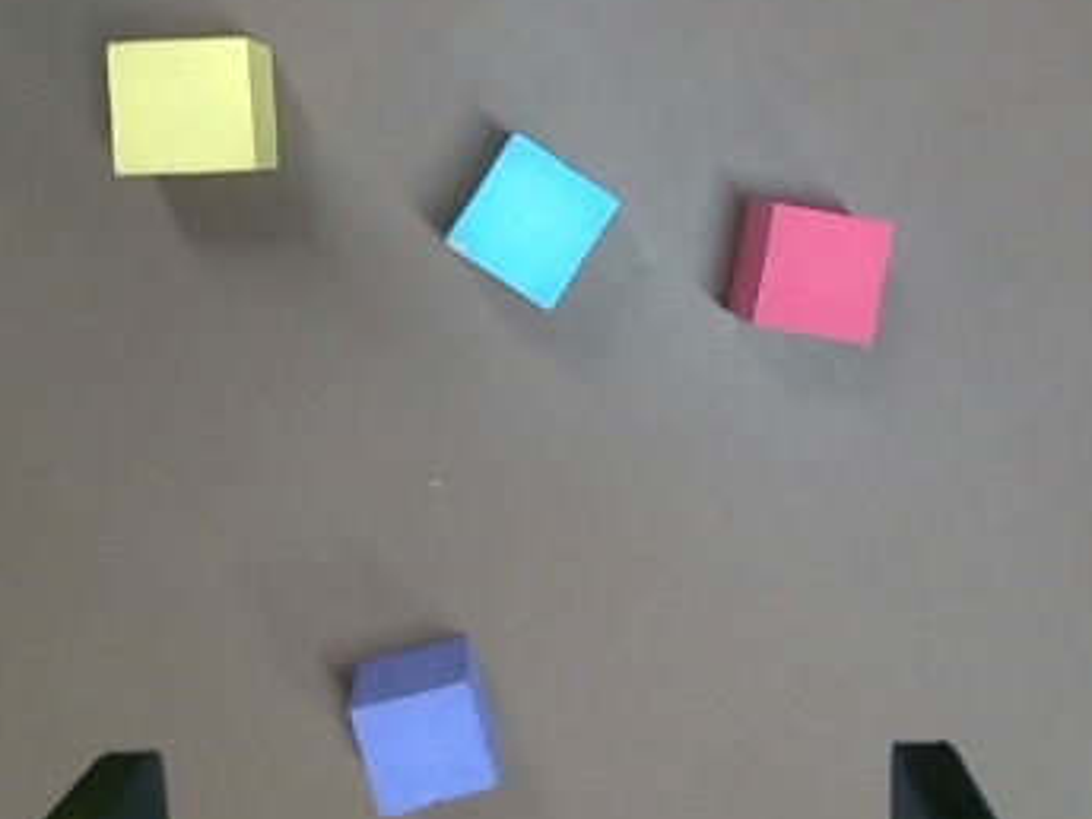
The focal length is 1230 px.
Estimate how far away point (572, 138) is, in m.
0.621
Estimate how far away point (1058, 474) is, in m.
0.670
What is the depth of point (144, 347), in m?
0.612
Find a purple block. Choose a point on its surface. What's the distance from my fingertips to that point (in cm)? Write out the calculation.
Where the fingertips would meet: pixel (532, 760), depth ≈ 16.4 cm
Purple block: pixel (423, 725), depth ≈ 59.4 cm
Ahead = object depth − fingertip depth = 59.4 − 16.4 = 43.0 cm
Right of the fingertips ≈ -8.1 cm
Down from the fingertips ≈ 14.0 cm
Total distance = √(ahead² + right² + down²) = √(43.0² + (-8.1)² + 14.0²) = 45.9 cm
